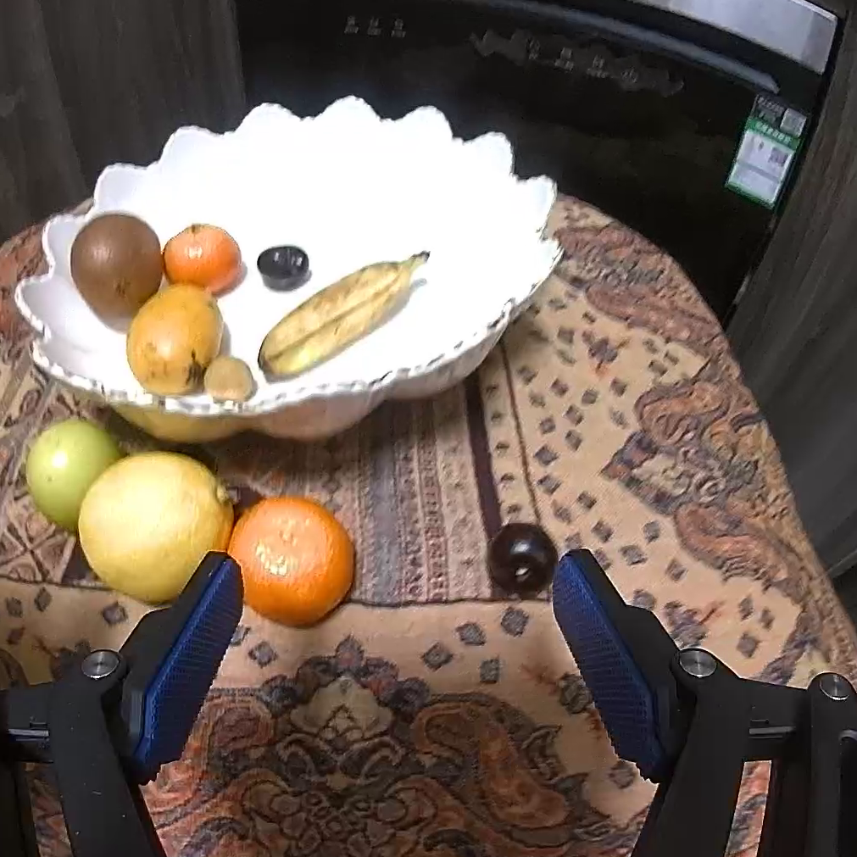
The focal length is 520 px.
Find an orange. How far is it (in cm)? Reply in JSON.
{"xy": [287, 543], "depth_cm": 16.9}
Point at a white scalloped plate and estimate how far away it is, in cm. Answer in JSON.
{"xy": [358, 187], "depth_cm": 33.1}
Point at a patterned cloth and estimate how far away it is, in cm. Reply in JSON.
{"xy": [410, 761], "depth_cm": 14.9}
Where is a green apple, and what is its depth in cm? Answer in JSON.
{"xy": [71, 451], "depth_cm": 18.4}
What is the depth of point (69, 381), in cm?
17.8
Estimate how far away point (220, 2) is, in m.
0.447
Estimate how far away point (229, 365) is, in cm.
22.8
